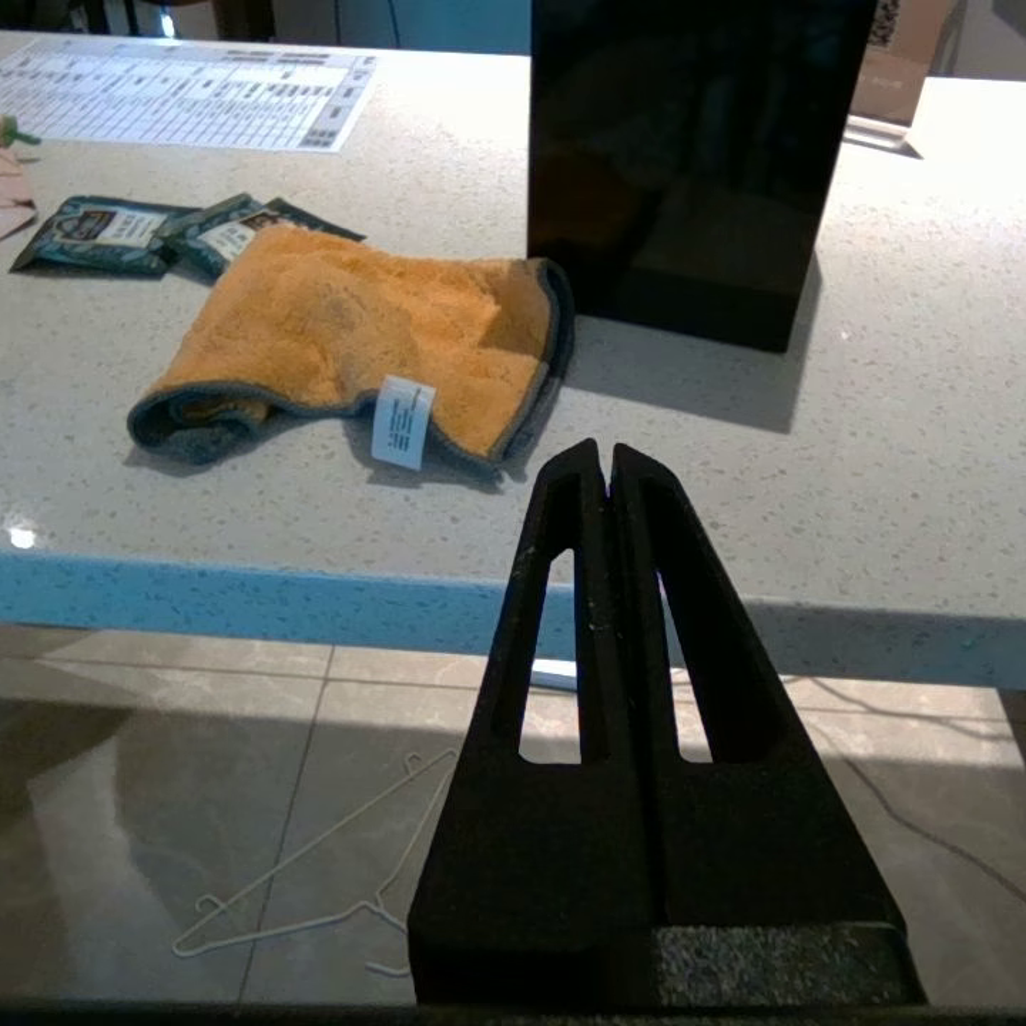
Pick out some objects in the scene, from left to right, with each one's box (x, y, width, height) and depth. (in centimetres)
1. orange cloth: [128, 224, 445, 243]; 40.7 cm
2. black rectangular box: [529, 0, 346, 352]; 40.5 cm

